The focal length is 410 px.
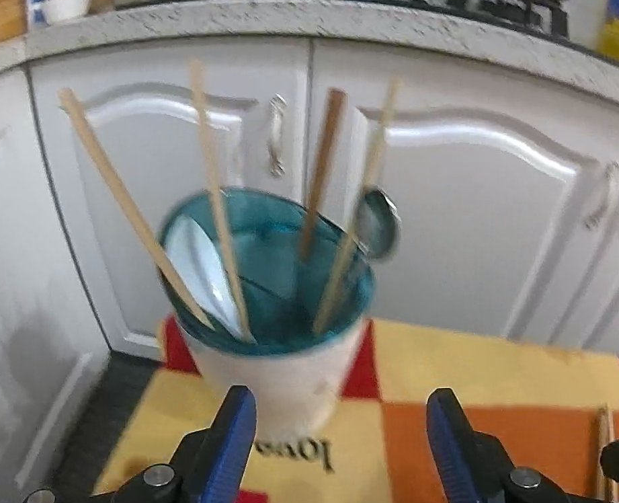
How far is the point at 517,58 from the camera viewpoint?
1.255 ft

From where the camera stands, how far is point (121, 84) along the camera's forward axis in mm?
507

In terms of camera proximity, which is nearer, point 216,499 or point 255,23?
point 216,499

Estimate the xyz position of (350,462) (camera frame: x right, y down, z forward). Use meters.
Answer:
(0.027, 0.144, 0.258)

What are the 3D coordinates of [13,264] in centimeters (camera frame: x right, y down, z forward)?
(-48.7, 0.5, 55.5)

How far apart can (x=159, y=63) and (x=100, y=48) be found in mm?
100

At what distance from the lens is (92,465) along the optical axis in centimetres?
69.3

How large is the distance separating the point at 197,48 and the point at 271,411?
1.434ft

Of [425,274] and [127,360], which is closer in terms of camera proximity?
[425,274]

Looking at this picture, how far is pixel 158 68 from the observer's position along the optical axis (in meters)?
0.49

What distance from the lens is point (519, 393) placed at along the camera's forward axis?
0.994 feet

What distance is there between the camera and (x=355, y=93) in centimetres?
47.3

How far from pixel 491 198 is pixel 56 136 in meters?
0.67

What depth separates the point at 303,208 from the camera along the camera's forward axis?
273mm

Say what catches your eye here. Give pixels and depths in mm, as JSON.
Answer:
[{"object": "white spoon", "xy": [197, 265], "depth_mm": 242}, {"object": "metal spoon", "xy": [379, 224], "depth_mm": 226}, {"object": "white flowered cup", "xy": [278, 379], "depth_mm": 207}]

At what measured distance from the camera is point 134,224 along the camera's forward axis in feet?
0.62

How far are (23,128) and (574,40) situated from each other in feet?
3.90

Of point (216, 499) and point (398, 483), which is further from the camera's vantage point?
point (398, 483)
